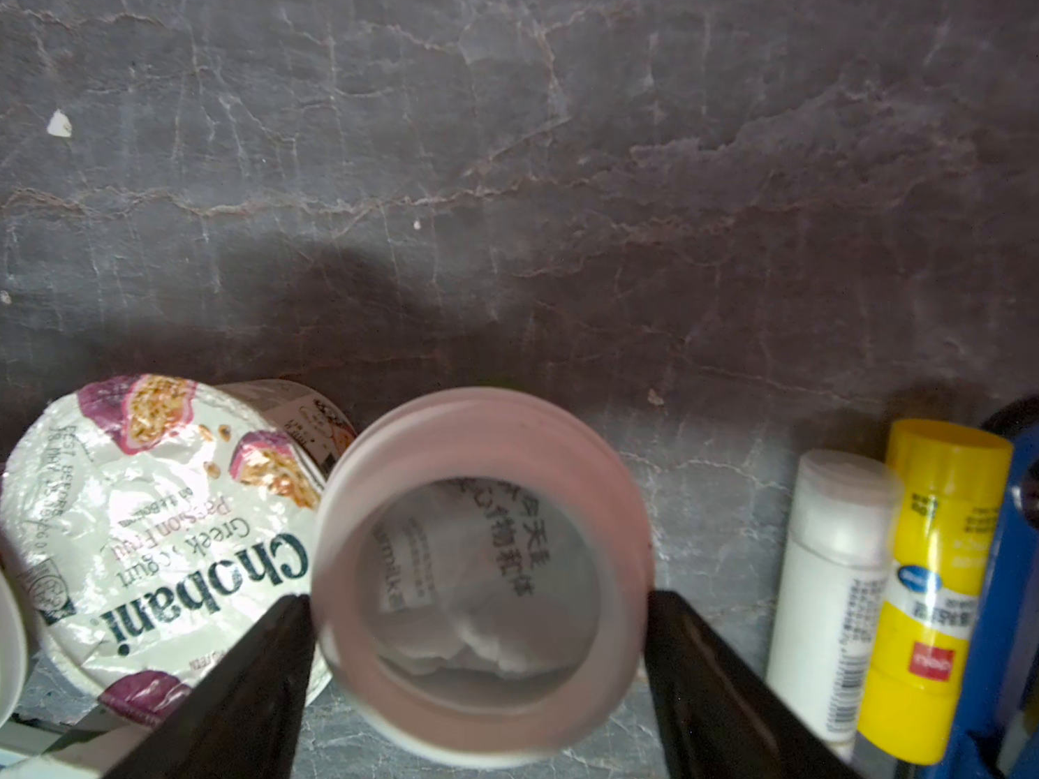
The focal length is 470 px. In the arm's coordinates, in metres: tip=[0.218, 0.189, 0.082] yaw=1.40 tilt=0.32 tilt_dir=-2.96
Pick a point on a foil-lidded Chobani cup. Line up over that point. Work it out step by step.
Foil-lidded Chobani cup: pixel (149, 539)
Spot straight below the gripper: (498, 474)
Gap right in the image: about -0.086 m
Gap up in the image: about 0.002 m
Image right, in the arm's axes = (cos(yaw), sin(yaw)) = (cos(1.40), sin(1.40)) = (0.170, 0.985)
Image up, in the arm's axes = (-sin(yaw), cos(yaw)) = (-0.985, 0.170)
Move = gap right * image right + gap up * image up = -0.086 * (0.170, 0.985) + 0.002 * (-0.985, 0.170) = (-0.017, -0.084) m
Target = tip + move = (0.218, 0.189) + (-0.017, -0.084) = (0.201, 0.105) m
Length of the move = sqrt((-0.017)^2 + (-0.084)^2) = 0.086 m
Lined up before the move (within 0.02 m)? 0.086 >= 0.02, so no
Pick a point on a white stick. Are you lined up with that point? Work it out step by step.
White stick: pixel (832, 597)
Spot straight below the gripper: (498, 474)
Gap right in the image: about 0.101 m
Gap up in the image: about -0.023 m
Image right, in the arm's axes = (cos(yaw), sin(yaw)) = (cos(1.40), sin(1.40)) = (0.170, 0.985)
Image up, in the arm's axes = (-sin(yaw), cos(yaw)) = (-0.985, 0.170)
Move = gap right * image right + gap up * image up = 0.101 * (0.170, 0.985) + (-0.023) * (-0.985, 0.170) = (0.040, 0.096) m
Target = tip + move = (0.218, 0.189) + (0.040, 0.096) = (0.258, 0.285) m
Length of the move = sqrt(0.040^2 + 0.096^2) = 0.104 m
Lined up (within 0.02 m)? 0.104 >= 0.02, so no
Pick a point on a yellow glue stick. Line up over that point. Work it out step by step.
Yellow glue stick: pixel (934, 583)
Spot straight below the gripper: (498, 474)
Gap right in the image: about 0.127 m
Gap up in the image: about -0.016 m
Image right, in the arm's axes = (cos(yaw), sin(yaw)) = (cos(1.40), sin(1.40)) = (0.170, 0.985)
Image up, in the arm's axes = (-sin(yaw), cos(yaw)) = (-0.985, 0.170)
Move = gap right * image right + gap up * image up = 0.127 * (0.170, 0.985) + (-0.016) * (-0.985, 0.170) = (0.037, 0.122) m
Target = tip + move = (0.218, 0.189) + (0.037, 0.122) = (0.255, 0.311) m
Length of the move = sqrt(0.037^2 + 0.122^2) = 0.127 m
Lined up before the move (within 0.02 m)? 0.127 >= 0.02, so no
